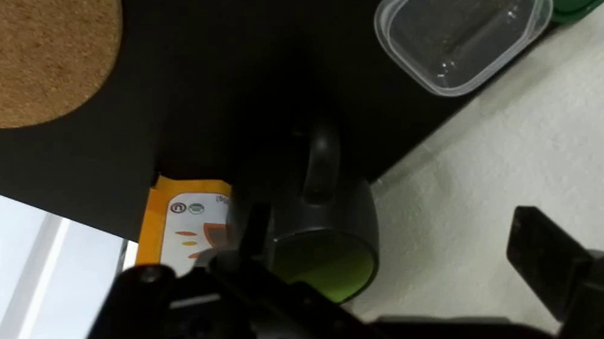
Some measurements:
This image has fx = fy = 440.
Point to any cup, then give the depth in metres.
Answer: (343, 215), 0.278 meters
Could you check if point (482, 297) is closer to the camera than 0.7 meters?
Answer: yes
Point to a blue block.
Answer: I can't find the blue block in this picture.
